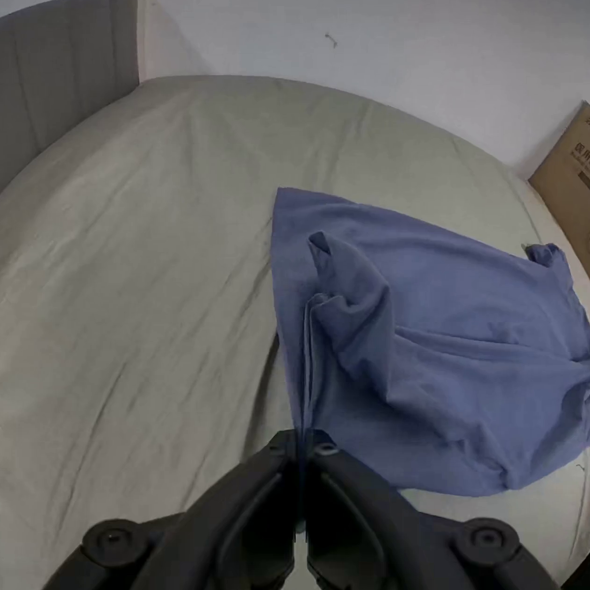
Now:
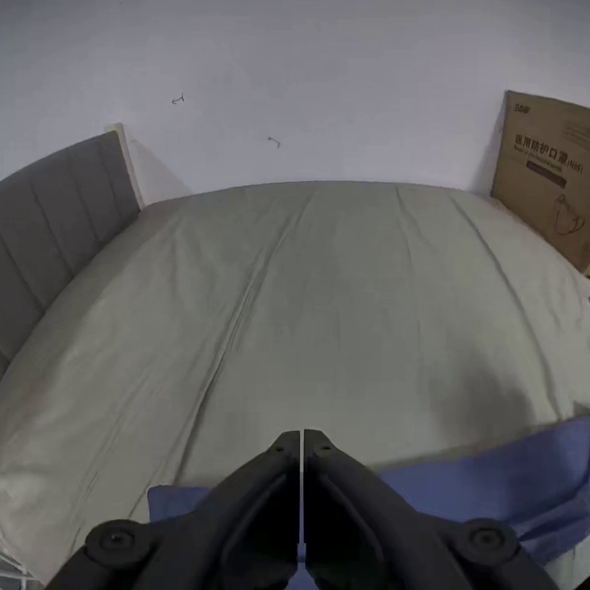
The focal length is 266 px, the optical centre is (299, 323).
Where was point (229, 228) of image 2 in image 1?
[268, 115]
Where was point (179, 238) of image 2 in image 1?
[196, 113]
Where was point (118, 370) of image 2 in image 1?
[93, 295]
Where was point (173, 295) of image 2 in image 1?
[191, 180]
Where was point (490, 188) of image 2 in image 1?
[530, 175]
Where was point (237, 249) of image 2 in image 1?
[284, 141]
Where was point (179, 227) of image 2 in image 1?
[195, 102]
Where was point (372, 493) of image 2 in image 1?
on the gripper
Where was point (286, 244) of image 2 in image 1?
[349, 153]
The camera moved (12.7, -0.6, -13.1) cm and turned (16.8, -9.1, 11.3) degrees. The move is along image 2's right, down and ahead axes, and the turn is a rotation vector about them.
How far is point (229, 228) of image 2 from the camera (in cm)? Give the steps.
Match in image 1: (268, 115)
Lens distortion: too large to triangulate
Depth by eye ~ 63.4 cm
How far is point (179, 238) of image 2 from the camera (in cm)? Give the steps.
Match in image 1: (196, 113)
Lens distortion: too large to triangulate
Depth by eye ~ 62.6 cm
